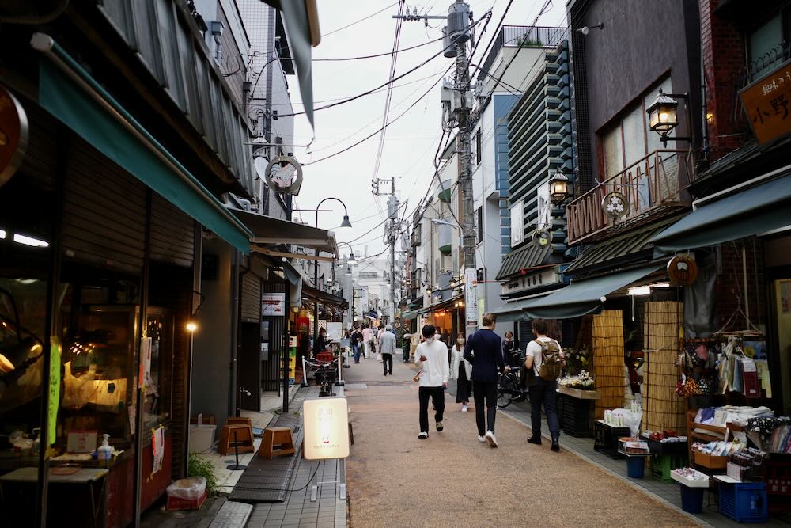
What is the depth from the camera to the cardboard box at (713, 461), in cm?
631.2
